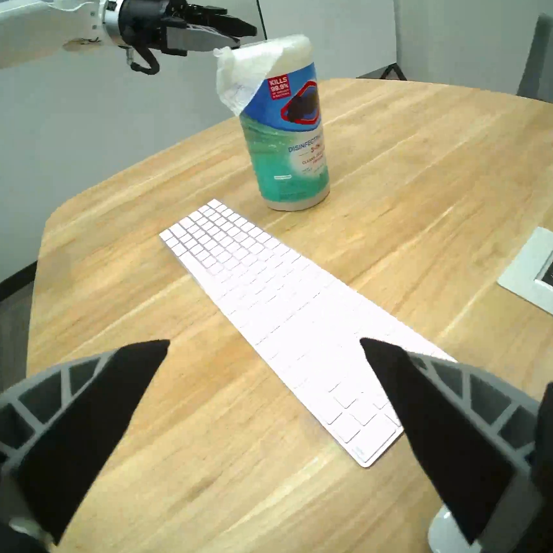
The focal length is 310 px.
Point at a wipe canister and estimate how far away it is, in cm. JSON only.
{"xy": [266, 80], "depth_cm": 33.6}
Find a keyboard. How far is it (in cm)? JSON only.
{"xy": [304, 321], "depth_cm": 31.0}
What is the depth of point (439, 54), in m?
2.146
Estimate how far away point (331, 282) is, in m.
0.335
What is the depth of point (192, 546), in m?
0.194
